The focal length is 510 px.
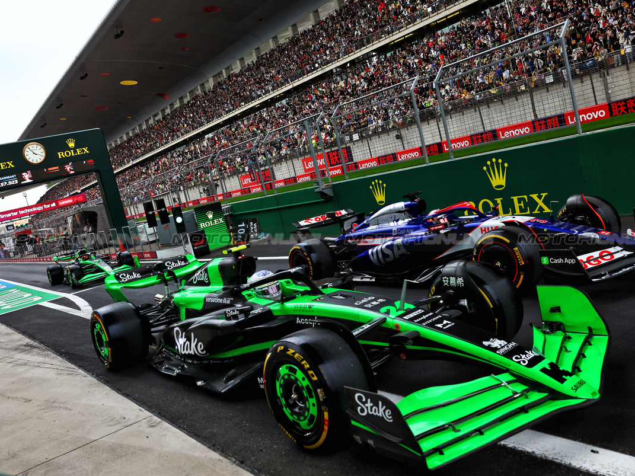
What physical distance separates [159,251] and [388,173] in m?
10.2

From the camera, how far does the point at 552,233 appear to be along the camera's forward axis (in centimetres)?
521

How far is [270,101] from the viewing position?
1443 inches

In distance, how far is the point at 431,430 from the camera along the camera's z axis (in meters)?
2.49

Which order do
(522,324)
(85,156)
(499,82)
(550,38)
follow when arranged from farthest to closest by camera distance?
(85,156)
(550,38)
(499,82)
(522,324)

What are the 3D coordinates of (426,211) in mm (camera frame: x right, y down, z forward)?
(2217, -530, 10306)

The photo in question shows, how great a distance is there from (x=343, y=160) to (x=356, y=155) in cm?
200

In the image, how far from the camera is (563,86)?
928 centimetres

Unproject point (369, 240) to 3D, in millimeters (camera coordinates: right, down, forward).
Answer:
(737, 33, 7169)

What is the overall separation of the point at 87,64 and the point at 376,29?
19.3m

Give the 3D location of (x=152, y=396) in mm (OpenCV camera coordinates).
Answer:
(-1485, 1423, 4634)

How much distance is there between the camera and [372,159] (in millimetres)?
14822

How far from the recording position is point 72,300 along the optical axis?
1190 centimetres

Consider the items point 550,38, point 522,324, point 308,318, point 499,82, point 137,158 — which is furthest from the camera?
point 137,158

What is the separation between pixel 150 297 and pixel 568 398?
867 cm

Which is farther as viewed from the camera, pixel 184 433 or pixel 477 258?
pixel 477 258

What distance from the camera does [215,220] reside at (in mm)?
17645

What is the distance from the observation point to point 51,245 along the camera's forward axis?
34194mm

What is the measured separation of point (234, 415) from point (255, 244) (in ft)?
39.1

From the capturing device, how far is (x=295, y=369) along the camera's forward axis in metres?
3.01

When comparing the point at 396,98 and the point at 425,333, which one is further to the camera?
the point at 396,98

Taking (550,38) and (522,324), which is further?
(550,38)

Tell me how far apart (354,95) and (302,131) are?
14137mm
